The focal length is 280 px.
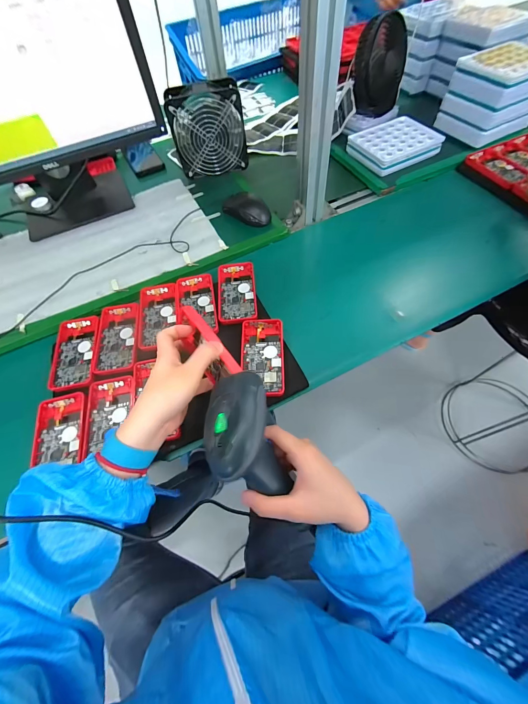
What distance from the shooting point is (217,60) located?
0.670 m

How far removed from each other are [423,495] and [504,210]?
101.6cm

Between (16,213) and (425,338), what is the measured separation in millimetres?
1424

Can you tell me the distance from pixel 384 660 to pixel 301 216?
0.621 m

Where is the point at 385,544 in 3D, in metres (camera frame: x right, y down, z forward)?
(0.128, 0.204, 0.293)

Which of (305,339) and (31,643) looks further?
(305,339)

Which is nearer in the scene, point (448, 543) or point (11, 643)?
point (11, 643)

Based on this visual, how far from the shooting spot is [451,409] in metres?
1.126

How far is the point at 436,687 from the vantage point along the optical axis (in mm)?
205

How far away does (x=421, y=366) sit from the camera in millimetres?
1233

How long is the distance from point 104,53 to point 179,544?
1238mm

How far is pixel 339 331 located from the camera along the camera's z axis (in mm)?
534

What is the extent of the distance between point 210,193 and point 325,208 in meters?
0.258

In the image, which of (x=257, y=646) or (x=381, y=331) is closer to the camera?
(x=257, y=646)

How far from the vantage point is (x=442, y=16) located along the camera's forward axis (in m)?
0.704

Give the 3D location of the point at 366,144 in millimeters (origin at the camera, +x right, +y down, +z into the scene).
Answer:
(226, -458, 622)

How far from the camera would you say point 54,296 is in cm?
49.8

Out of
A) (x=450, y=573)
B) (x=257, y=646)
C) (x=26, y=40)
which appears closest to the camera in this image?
(x=257, y=646)

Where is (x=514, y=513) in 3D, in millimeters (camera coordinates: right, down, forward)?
(843, 544, 933)

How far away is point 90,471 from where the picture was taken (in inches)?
10.26

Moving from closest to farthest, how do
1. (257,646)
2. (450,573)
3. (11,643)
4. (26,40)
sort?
(11,643)
(257,646)
(26,40)
(450,573)

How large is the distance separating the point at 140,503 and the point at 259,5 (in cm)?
190.4

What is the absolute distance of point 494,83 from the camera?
22.12 inches
